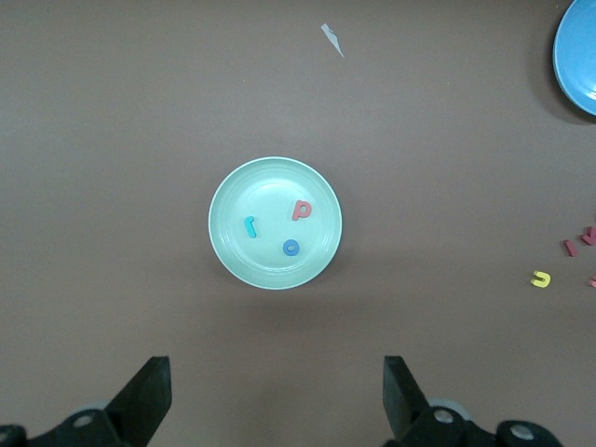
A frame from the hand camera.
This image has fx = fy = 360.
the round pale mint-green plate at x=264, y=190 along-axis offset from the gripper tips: 39 cm
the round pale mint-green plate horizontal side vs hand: left
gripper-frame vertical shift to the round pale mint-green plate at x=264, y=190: up by 8 cm
